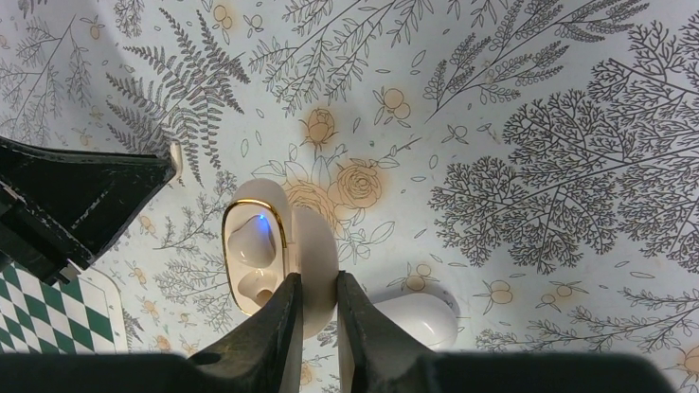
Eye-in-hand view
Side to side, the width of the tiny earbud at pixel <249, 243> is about 1.6 cm.
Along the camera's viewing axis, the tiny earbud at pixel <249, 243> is 14.2 cm out.
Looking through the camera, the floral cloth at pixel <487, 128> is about 19.1 cm away.
